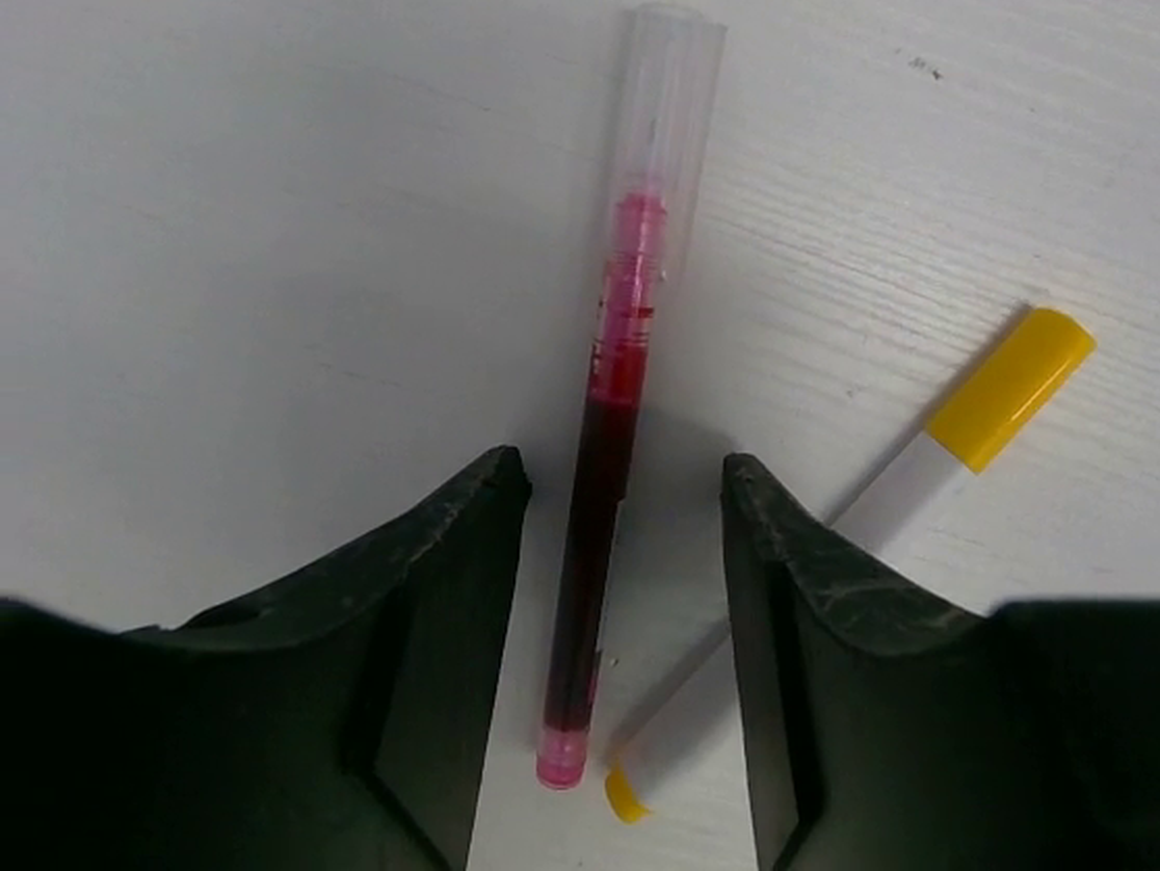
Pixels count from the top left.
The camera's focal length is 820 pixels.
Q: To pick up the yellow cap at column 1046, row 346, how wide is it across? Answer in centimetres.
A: 1.2cm
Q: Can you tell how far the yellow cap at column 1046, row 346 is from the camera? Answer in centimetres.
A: 13.9cm
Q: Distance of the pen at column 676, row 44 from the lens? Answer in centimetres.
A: 13.3cm
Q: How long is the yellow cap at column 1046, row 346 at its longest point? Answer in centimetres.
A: 3.0cm
